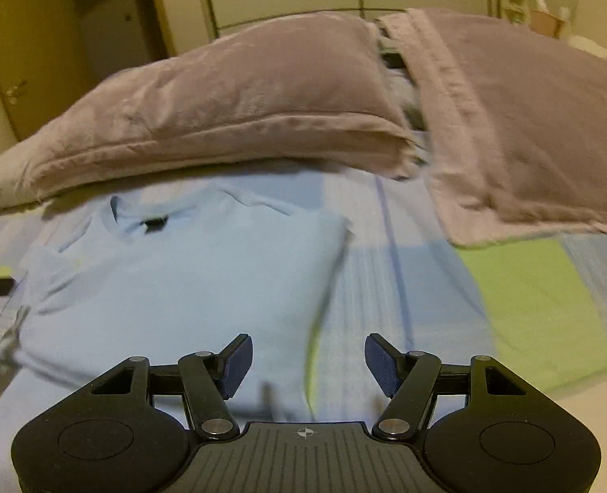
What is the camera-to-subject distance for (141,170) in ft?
1.491

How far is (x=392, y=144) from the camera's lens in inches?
14.26

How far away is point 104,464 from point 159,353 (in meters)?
0.172

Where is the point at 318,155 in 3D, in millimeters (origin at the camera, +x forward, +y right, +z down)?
(403, 20, -125)

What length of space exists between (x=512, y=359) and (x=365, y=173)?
27.8 centimetres

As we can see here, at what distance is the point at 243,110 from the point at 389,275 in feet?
0.979

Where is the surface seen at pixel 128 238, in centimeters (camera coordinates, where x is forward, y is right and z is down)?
(34.2, -22.4, -1.3)

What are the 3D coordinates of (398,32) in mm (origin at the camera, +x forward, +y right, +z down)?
(436, 179, -403)

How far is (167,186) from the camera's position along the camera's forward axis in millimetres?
425

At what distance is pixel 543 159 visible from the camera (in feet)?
0.870

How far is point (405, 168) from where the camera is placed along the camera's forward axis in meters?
0.362

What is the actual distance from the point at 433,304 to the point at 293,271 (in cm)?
12.5

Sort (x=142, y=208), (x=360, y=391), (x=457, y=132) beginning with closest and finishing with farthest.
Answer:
(x=360, y=391) < (x=457, y=132) < (x=142, y=208)

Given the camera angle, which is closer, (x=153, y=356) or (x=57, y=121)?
(x=153, y=356)

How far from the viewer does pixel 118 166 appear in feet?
1.474

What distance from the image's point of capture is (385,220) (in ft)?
0.998

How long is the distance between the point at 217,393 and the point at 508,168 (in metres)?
0.353

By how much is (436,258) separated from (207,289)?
212mm

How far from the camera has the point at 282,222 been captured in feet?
1.051

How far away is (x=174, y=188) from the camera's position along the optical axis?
41.3 cm

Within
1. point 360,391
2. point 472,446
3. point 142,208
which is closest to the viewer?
point 472,446

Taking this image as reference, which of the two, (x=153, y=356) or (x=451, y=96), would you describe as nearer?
(x=153, y=356)

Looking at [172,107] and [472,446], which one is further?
[172,107]
